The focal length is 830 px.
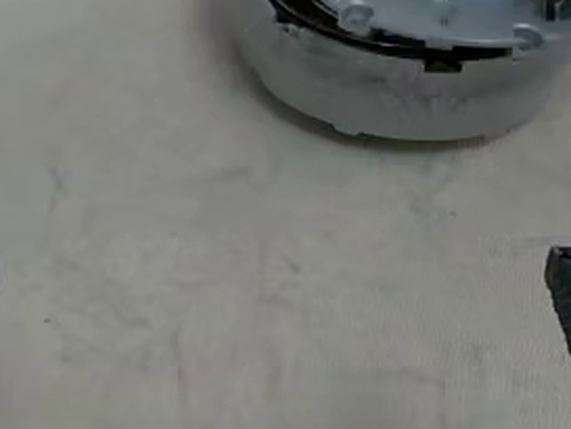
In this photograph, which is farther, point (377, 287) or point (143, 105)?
point (143, 105)

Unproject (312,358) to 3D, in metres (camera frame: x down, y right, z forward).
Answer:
(0.028, 0.005, 0.161)

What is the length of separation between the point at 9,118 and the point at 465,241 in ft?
0.367

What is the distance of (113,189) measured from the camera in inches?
7.36

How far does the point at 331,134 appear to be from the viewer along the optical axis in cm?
20.2

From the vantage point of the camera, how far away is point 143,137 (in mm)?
198

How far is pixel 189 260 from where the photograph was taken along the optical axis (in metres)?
0.175

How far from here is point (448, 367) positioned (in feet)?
0.532

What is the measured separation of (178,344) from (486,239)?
0.070 metres

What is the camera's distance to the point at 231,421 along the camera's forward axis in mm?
151

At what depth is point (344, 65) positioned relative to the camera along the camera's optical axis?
0.590 ft

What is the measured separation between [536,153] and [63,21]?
12.8 centimetres

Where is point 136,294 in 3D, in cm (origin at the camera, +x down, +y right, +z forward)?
(1.6, -3.1, 16.8)

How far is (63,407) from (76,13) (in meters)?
0.122

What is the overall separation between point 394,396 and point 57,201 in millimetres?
84

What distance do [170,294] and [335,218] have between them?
41mm

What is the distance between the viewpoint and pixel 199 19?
229 millimetres

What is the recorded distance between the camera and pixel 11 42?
219mm

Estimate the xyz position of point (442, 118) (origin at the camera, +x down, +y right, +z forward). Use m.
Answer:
(-0.021, 0.034, 0.188)
